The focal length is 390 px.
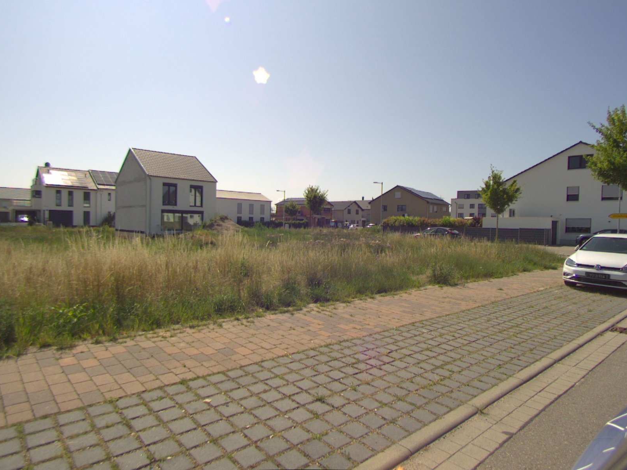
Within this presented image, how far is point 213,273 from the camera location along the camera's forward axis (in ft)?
25.8

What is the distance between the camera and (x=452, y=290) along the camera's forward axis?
8865 mm

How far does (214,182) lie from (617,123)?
38.9m

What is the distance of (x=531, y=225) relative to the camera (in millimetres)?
36049

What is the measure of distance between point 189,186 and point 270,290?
39444 millimetres

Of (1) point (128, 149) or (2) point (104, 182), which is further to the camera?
(2) point (104, 182)

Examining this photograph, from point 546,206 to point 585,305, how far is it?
114 ft

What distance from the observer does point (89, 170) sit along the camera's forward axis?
207 ft

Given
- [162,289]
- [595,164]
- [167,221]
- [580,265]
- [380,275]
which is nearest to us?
[162,289]

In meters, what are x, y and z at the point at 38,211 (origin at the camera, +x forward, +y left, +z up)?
(60.05, 43.02, 3.58)

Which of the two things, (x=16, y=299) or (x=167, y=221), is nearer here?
(x=16, y=299)

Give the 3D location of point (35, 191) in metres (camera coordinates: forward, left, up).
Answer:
(57.34, 41.58, 6.24)

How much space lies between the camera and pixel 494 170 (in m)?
28.6

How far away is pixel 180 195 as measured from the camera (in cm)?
4299

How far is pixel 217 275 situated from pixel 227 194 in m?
73.6

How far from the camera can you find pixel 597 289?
10036mm

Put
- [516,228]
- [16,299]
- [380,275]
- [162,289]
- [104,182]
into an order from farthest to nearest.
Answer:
[104,182] > [516,228] > [380,275] > [162,289] > [16,299]

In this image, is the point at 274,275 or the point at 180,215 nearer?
the point at 274,275

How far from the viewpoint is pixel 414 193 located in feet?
257

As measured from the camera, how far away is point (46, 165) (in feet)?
198

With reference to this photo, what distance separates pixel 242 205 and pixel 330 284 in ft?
241

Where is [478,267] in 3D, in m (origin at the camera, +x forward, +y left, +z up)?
(11.56, -4.87, -0.92)

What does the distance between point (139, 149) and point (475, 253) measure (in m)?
42.1
